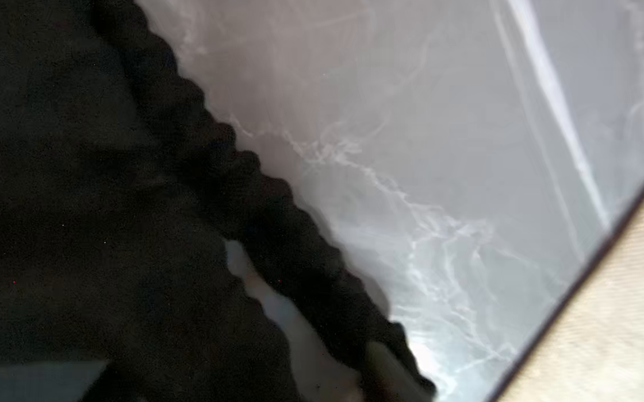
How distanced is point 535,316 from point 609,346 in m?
0.02

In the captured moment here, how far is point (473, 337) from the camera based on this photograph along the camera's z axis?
149 mm

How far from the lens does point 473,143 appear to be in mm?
125

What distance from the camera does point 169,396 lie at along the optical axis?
2.93 inches

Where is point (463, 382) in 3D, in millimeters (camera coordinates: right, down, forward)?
(47, 58, 154)

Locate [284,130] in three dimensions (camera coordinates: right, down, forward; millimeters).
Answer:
(-11, -19, 110)

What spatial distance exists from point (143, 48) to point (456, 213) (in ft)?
0.34

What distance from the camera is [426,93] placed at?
116mm

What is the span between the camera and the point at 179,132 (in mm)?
95

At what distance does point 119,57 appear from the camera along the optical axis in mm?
87

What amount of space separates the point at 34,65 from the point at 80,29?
0.01 metres

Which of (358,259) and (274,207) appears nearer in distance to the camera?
(274,207)

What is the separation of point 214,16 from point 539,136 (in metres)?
0.10

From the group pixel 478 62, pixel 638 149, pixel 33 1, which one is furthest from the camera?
pixel 638 149

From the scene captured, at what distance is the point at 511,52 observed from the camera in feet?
0.39

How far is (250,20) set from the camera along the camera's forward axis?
0.321ft

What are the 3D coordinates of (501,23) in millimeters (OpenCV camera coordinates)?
(49, -47, 114)

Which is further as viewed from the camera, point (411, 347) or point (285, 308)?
point (411, 347)

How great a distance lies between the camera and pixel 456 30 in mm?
112

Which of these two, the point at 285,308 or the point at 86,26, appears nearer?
the point at 86,26

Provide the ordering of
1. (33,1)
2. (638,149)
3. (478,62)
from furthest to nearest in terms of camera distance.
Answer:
(638,149)
(478,62)
(33,1)

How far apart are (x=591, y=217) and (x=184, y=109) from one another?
13.2cm

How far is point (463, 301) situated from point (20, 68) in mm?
146
